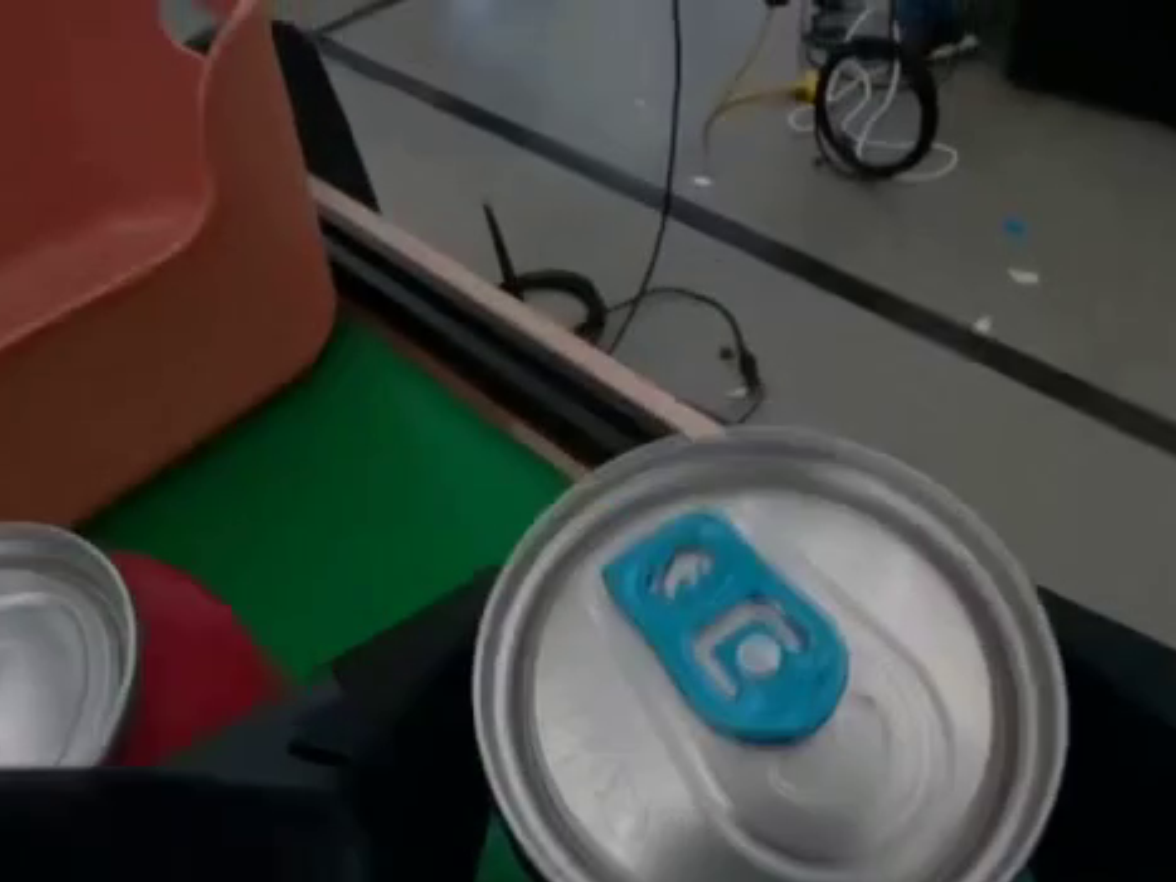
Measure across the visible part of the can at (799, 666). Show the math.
Physical span ≈ 5.2 cm
Edge pixels: (474, 670), (1058, 664)
Span in pixels = √((1058 - 474)² + (670 - 664)²) = 584 px
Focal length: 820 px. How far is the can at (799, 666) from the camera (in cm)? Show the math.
Distance from the camera = focal length × physical span / span in pixels = 820 × 5.2 / 584 = 7.3 cm
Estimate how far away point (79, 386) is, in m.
0.221
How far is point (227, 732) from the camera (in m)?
0.064
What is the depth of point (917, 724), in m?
0.071
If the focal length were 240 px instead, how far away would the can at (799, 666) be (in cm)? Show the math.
Distance from the camera = focal length × physical span / span in pixels = 240 × 5.2 / 584 = 2.1 cm
